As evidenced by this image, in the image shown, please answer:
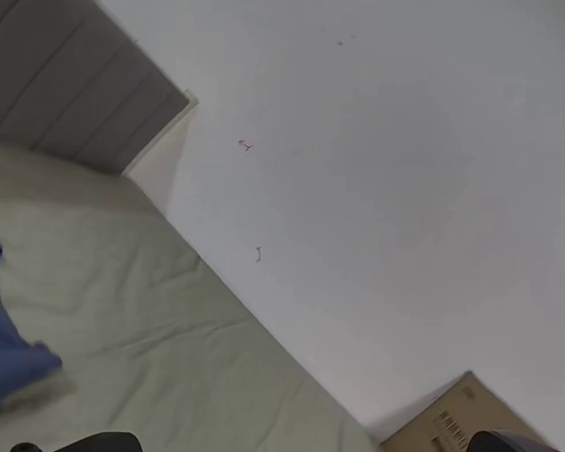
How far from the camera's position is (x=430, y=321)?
3.670ft

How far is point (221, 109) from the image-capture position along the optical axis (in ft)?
3.88

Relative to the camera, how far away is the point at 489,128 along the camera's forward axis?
3.675 ft

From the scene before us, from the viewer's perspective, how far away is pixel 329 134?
115.8 cm

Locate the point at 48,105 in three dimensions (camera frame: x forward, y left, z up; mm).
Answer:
(611, 535, 303)

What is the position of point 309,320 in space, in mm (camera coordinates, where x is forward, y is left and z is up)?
(1145, -96, -340)

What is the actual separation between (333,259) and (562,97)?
1346mm

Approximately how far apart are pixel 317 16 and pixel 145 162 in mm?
878

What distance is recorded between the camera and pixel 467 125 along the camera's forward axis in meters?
1.13

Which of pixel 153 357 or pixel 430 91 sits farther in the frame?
pixel 430 91

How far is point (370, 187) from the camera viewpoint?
114.6 centimetres

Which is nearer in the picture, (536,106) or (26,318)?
(26,318)

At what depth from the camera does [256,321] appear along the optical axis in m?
1.11

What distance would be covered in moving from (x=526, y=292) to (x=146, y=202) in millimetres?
1531

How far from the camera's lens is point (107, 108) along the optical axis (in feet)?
2.62

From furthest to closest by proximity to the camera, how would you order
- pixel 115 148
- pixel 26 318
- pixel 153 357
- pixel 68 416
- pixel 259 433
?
pixel 115 148
pixel 259 433
pixel 153 357
pixel 26 318
pixel 68 416

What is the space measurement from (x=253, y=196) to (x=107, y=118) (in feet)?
1.83

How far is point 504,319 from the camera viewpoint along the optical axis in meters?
1.09

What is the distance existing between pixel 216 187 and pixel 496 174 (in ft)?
3.54

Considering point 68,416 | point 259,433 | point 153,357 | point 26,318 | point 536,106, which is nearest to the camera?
point 68,416

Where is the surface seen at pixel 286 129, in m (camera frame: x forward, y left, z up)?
(1.167, -0.010, 0.350)

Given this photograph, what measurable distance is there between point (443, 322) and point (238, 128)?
106.1cm

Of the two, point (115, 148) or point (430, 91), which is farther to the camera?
point (430, 91)
